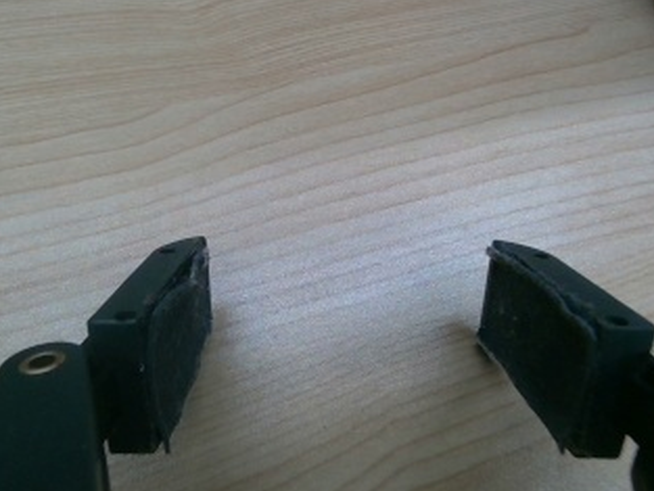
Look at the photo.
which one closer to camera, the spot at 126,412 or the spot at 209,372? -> the spot at 126,412
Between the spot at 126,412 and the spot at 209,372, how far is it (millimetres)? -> 36 millimeters
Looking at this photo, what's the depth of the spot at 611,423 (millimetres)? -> 68 millimeters
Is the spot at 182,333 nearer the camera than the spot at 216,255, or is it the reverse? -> the spot at 182,333
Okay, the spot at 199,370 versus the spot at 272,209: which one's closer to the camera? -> the spot at 199,370
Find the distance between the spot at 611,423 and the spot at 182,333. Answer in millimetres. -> 67 millimeters
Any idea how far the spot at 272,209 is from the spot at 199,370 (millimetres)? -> 46 millimeters
